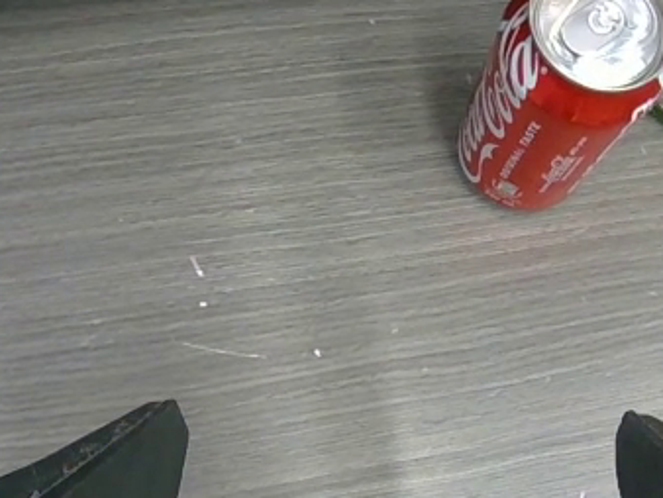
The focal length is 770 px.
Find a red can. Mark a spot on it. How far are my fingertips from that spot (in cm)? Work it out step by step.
Where the fingertips would meet: at (398, 425), depth ≈ 14.9 cm
Red can: at (581, 49), depth ≈ 26.1 cm
Forward = object depth - fingertip depth = 26.1 - 14.9 = 11.2 cm
Right of the fingertips ≈ 6.1 cm
Down from the fingertips ≈ -11.5 cm
Total distance = √(forward² + right² + down²) = √(11.2² + 6.1² + (-11.5)²) = 17.2 cm
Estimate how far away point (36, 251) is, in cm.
34.0
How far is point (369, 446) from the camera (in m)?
0.344
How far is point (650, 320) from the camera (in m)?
0.370
